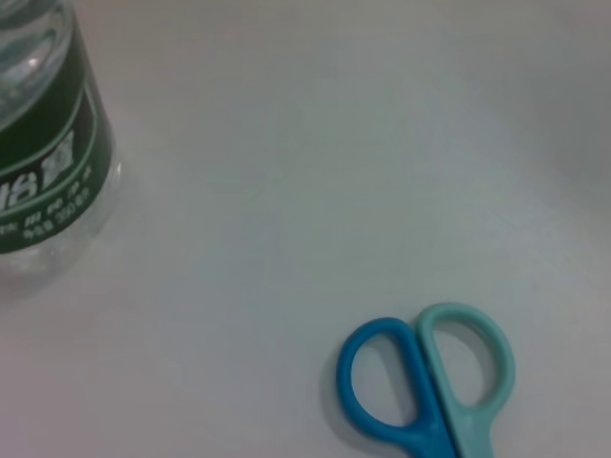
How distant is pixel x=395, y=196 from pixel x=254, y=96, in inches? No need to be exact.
2 in
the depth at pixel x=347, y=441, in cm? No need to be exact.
19 cm
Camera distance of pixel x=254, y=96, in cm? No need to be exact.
23 cm
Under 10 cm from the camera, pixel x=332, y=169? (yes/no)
No
